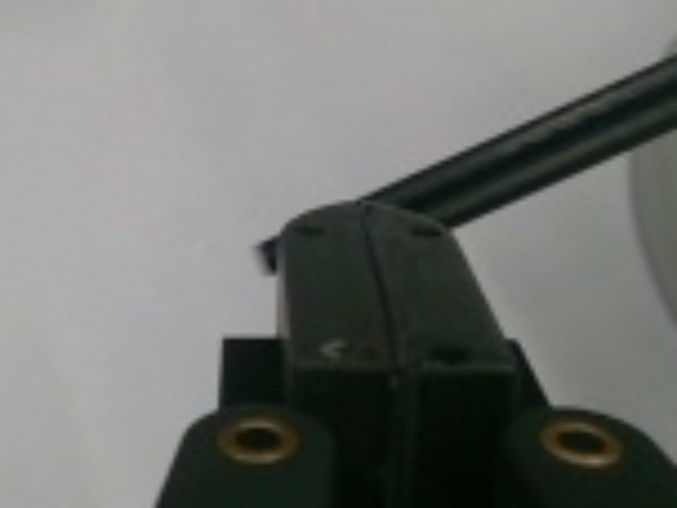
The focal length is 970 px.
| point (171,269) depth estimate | 20.4cm. |
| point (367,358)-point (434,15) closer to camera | Point (367,358). |
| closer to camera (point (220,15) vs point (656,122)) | Point (656,122). |
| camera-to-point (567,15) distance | 24.1cm. |
